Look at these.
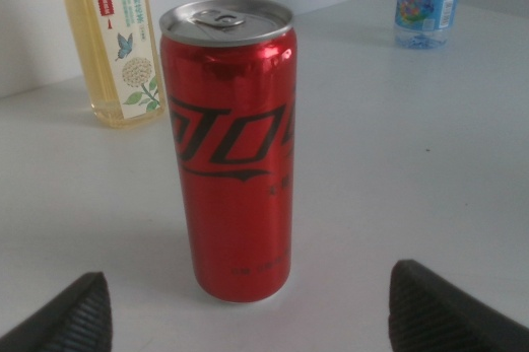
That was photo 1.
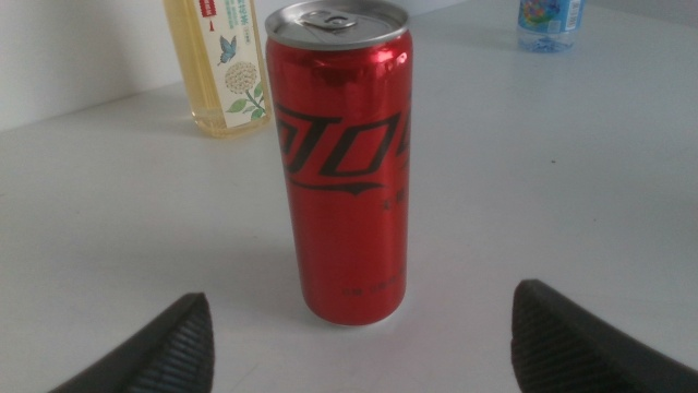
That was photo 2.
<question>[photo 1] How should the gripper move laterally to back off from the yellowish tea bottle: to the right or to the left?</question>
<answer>right</answer>
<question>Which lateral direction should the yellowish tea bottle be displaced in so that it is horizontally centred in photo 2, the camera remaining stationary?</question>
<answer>right</answer>
